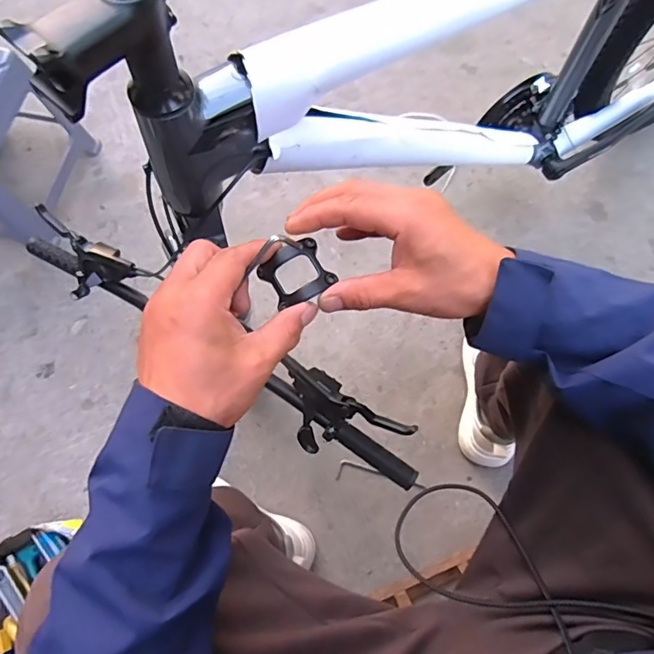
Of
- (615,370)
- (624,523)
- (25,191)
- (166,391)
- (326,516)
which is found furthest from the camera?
(25,191)

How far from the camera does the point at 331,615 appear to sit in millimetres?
475

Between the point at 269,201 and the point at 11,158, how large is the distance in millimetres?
600

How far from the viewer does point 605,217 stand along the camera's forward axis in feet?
3.383

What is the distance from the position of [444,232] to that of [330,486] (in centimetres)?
64.6

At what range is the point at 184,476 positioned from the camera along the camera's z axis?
0.948 ft

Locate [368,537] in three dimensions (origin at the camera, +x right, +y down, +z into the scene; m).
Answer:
(0.071, 0.360, 0.852)

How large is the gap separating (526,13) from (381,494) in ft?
3.976

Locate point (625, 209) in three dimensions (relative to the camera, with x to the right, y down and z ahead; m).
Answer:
(0.605, -0.238, 1.018)

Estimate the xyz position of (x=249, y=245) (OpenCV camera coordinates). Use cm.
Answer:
(-5.3, -5.6, 34.4)

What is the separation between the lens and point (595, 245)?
1.012m

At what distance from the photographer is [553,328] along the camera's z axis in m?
0.339

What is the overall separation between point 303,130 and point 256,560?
1.339ft

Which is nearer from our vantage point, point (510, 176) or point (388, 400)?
point (388, 400)

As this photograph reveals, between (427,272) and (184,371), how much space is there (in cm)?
17.2

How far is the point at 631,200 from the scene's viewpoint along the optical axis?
39.86 inches

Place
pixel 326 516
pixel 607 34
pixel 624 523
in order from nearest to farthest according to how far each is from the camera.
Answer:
pixel 624 523 → pixel 607 34 → pixel 326 516

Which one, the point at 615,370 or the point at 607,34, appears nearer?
the point at 615,370

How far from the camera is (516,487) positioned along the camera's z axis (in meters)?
0.485

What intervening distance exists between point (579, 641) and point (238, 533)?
0.296 meters

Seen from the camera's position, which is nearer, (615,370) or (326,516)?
(615,370)

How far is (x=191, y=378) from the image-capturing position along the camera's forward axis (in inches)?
11.77

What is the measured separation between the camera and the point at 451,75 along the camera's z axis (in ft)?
3.665
